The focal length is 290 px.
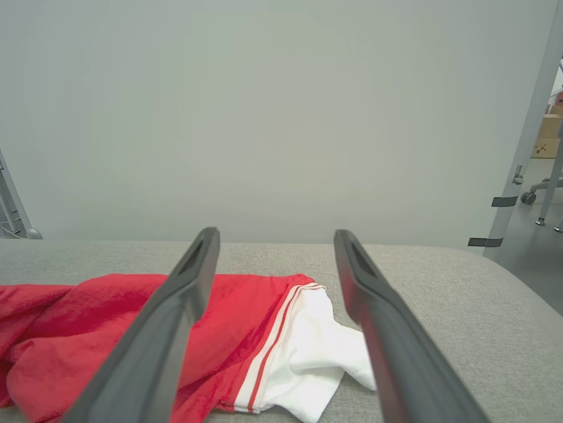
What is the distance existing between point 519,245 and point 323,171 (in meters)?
1.143

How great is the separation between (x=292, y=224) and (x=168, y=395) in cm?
59.9

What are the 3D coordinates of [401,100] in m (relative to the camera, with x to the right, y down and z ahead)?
(0.214, -0.199, 0.522)

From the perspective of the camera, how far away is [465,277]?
39.5 centimetres

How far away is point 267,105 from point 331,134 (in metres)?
0.137

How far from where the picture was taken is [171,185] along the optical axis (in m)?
0.660

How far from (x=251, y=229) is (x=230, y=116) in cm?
26.0

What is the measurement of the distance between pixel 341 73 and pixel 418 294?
0.386 m

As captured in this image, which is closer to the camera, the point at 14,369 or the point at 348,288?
the point at 348,288

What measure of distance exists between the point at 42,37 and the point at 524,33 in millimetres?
891

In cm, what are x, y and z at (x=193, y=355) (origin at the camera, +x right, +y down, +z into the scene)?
(-6.8, 11.1, 21.7)

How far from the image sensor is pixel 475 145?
1.773 ft

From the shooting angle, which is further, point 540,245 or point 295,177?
point 540,245

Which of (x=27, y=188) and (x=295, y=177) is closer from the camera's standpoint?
(x=295, y=177)

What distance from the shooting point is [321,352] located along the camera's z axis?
245mm

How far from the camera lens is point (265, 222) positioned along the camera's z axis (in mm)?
667

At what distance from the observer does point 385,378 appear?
64 mm

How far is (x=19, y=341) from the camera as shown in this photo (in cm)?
20.5

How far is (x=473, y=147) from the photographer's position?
0.542 metres

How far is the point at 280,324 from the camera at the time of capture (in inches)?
10.91

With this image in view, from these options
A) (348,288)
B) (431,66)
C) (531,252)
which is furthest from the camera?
(531,252)

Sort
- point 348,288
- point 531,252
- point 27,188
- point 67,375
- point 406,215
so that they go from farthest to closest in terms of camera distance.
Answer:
point 531,252, point 27,188, point 406,215, point 67,375, point 348,288

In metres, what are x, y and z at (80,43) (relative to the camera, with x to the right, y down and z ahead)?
(-0.408, -0.340, 0.547)
